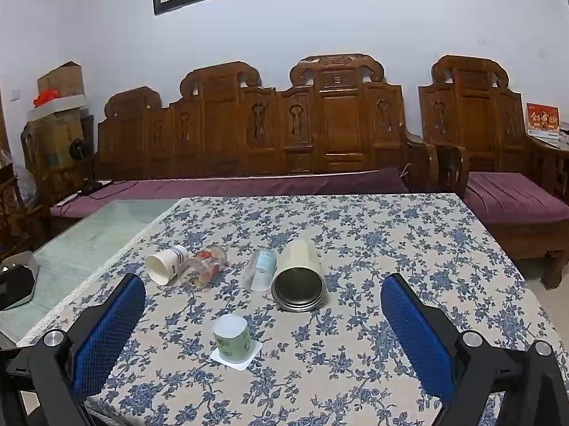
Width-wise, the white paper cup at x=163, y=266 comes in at 6 cm.
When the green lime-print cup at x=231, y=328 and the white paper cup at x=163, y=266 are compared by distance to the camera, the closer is the green lime-print cup.
